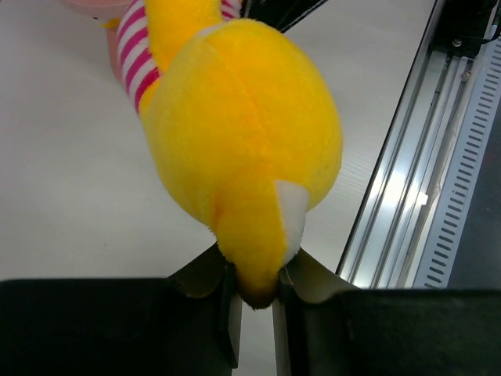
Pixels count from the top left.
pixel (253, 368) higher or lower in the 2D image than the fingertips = lower
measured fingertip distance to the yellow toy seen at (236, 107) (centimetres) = 7
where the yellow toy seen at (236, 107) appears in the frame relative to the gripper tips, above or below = above
